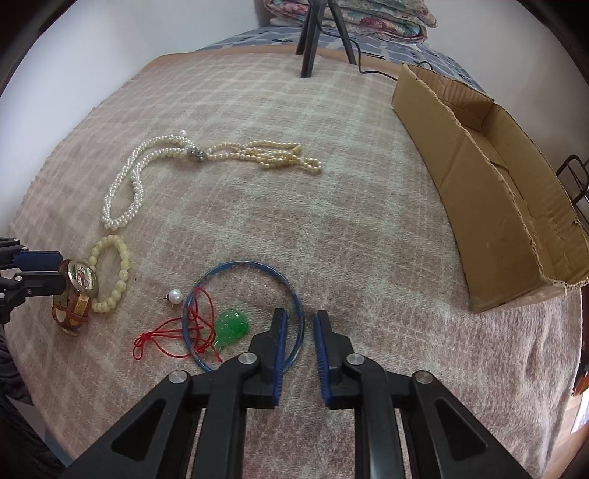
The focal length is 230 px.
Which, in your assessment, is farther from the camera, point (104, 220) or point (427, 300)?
point (104, 220)

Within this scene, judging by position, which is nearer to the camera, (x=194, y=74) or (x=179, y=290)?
(x=179, y=290)

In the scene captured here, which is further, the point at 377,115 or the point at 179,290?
the point at 377,115

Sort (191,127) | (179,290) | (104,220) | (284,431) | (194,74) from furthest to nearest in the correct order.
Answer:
(194,74)
(191,127)
(104,220)
(179,290)
(284,431)

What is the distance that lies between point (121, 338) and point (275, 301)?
0.357 ft

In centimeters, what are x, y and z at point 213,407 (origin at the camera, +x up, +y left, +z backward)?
(-4.5, 2.5, -5.3)

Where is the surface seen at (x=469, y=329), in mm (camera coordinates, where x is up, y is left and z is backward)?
(-49, -115, -113)

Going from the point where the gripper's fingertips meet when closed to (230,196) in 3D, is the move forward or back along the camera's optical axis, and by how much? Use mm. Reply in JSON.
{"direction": "forward", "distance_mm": 23}

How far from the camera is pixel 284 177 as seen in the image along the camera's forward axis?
0.520 ft

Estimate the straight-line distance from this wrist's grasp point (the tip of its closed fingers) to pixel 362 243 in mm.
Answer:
60

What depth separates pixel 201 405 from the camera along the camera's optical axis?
0.208 feet

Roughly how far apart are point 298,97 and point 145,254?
228 millimetres

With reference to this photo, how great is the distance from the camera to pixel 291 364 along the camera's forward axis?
109 millimetres

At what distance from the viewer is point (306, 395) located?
102 mm

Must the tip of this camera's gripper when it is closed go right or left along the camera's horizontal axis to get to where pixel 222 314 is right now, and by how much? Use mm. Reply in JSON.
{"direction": "left", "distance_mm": 42}

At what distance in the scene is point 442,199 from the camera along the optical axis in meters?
0.147

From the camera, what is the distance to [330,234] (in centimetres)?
13.9

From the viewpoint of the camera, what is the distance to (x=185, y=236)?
13.9cm

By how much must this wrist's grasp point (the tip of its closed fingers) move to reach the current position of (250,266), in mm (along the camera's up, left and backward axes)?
(30, 28, -2)

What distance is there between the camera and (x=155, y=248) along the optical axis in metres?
0.136

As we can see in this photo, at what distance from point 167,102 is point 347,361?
14.29 inches

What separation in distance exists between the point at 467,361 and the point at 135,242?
24.6 centimetres

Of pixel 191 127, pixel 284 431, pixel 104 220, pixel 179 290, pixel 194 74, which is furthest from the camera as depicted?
pixel 194 74

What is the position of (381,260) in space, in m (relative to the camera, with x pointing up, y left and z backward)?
(-0.003, -0.052, -0.132)

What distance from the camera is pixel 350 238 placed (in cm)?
13.8

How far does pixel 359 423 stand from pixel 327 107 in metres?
0.262

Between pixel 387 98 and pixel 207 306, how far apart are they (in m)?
0.313
